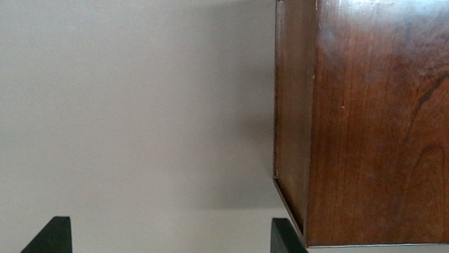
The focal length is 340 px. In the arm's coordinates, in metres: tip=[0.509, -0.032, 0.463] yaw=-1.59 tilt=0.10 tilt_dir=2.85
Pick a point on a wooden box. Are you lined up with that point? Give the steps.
Wooden box: at (371, 148)
Going straight down, the gripper lands at: (193, 93)
Error right in the picture ≈ 0.225 m
Error up in the picture ≈ -0.041 m
Picture right, in the arm's axes = (cos(yaw), sin(yaw)) = (cos(-1.59), sin(-1.59)) = (-0.019, -1.000)
Picture up, in the arm's axes = (-sin(yaw), cos(yaw)) = (1.000, -0.019)
Move = error right * picture right + error up * picture up = 0.225 * (-0.019, -1.000) + (-0.041) * (1.000, -0.019) = (-0.045, -0.224) m
Goal = tip + move = (0.509, -0.032) + (-0.045, -0.224) = (0.464, -0.256) m
Distance to move = sqrt((-0.045)^2 + (-0.224)^2) = 0.228 m
Lined up (within 0.02 m)? 0.228 >= 0.02, so no
